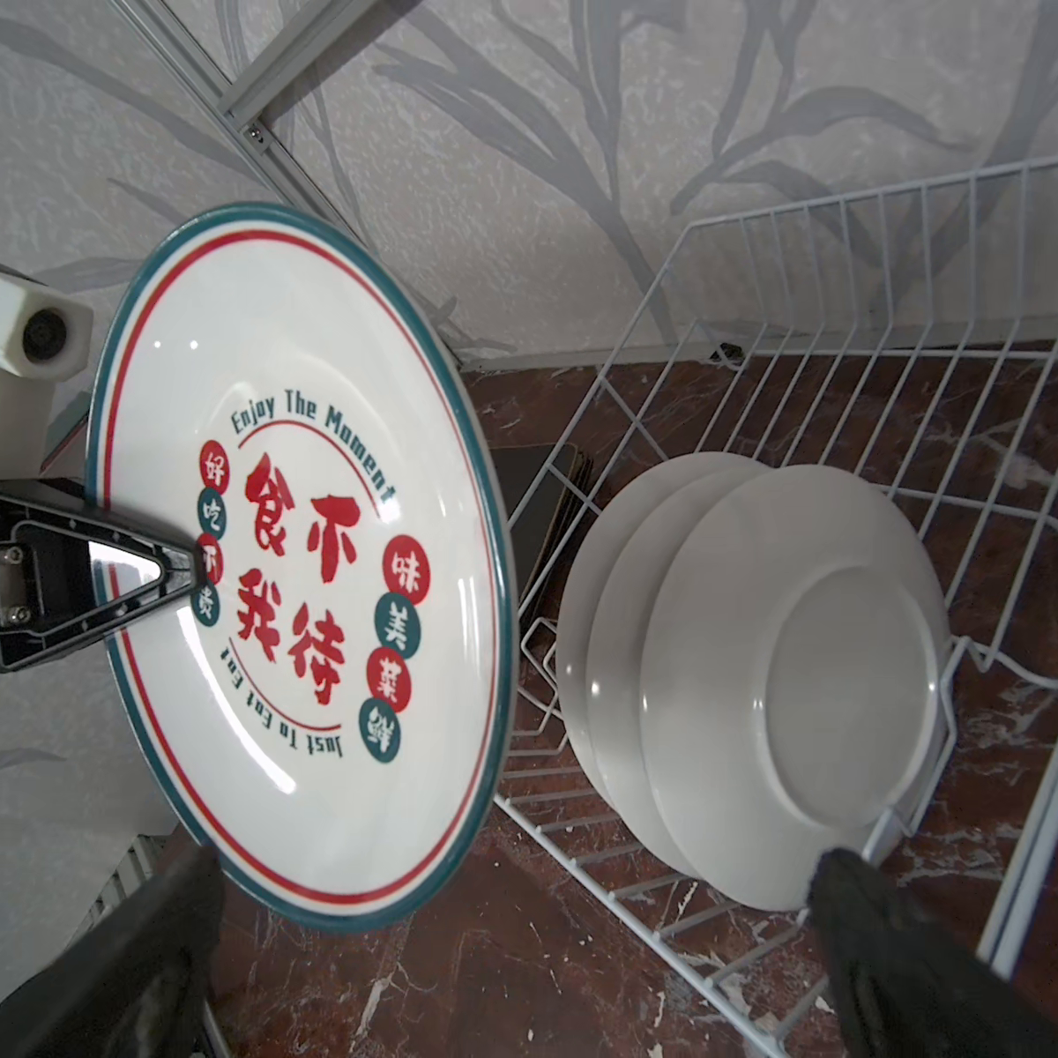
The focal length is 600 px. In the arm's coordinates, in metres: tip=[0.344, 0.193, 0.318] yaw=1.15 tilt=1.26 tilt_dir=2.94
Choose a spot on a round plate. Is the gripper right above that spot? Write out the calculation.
Round plate: at (286, 435)
Going straight down, the gripper lands at: (871, 1019)
Error right in the picture ≈ -0.064 m
Error up in the picture ≈ 0.121 m
Picture right, in the arm's axes = (cos(yaw), sin(yaw)) = (cos(1.15), sin(1.15)) = (0.408, 0.913)
Picture up, in the arm's axes = (-sin(yaw), cos(yaw)) = (-0.913, 0.408)
Move = error right × picture right + error up × picture up = -0.064 × (0.408, 0.913) + 0.121 × (-0.913, 0.408) = (-0.137, -0.009) m
Goal = tip + move = (0.344, 0.193) + (-0.137, -0.009) = (0.207, 0.184) m
Distance to move = √((-0.137)² + (-0.009)²) = 0.137 m
Lined up (within 0.02 m)? 0.137 ≥ 0.02, so no
